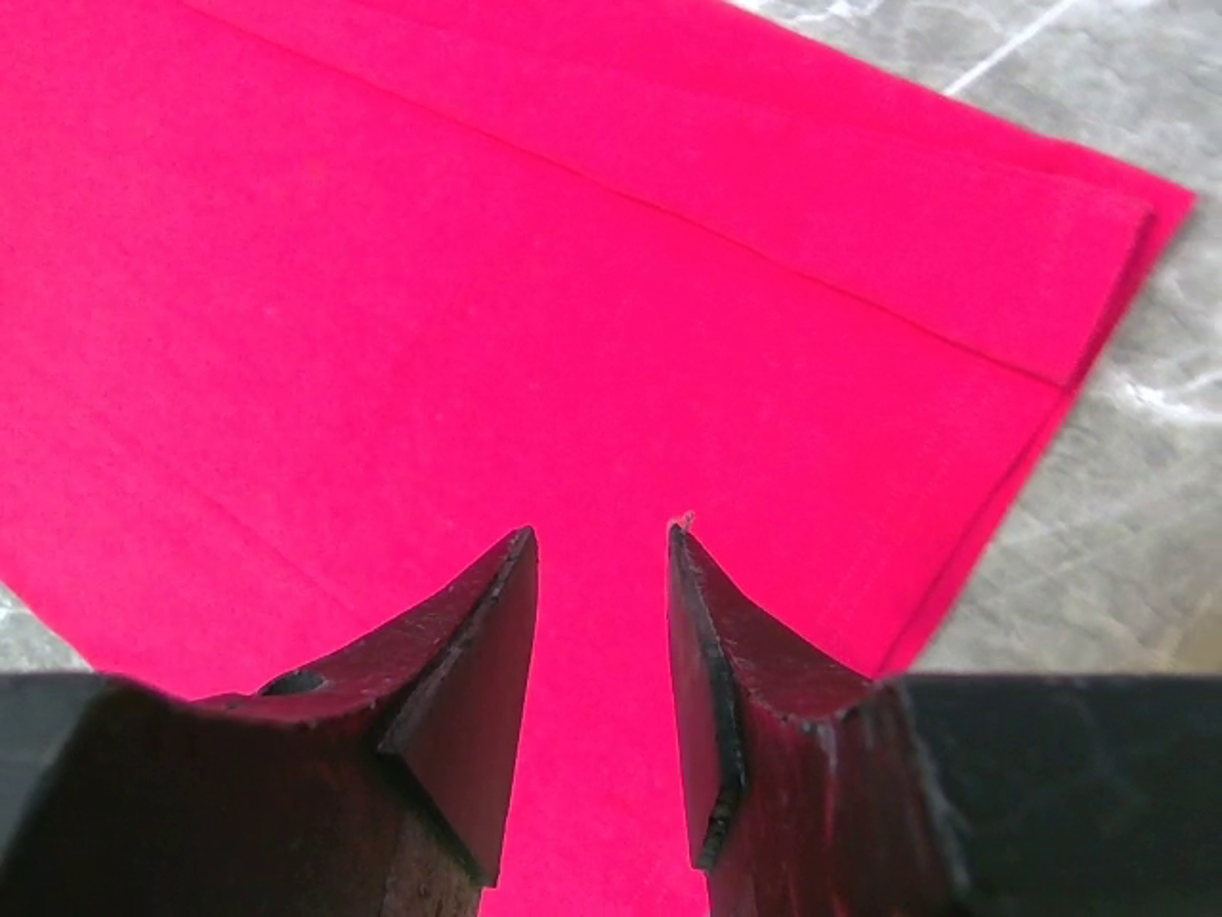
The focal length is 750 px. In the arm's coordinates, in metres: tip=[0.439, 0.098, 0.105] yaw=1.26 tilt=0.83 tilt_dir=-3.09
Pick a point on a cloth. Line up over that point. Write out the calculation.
Cloth: pixel (379, 285)
Where the gripper would land: (719, 482)
Offset right in the picture ≈ -0.126 m
Offset up in the picture ≈ 0.066 m
Picture right, in the arm's axes = (cos(yaw), sin(yaw)) = (cos(1.26), sin(1.26)) = (0.306, 0.952)
Picture up, in the arm's axes = (-sin(yaw), cos(yaw)) = (-0.952, 0.306)
Move = offset right * picture right + offset up * picture up = -0.126 * (0.306, 0.952) + 0.066 * (-0.952, 0.306) = (-0.101, -0.100) m
New position = tip + move = (0.439, 0.098) + (-0.101, -0.100) = (0.338, -0.002) m
Distance to move = sqrt((-0.101)^2 + (-0.100)^2) = 0.142 m
Already lined up (within 0.02 m)? 0.142 >= 0.02, so no
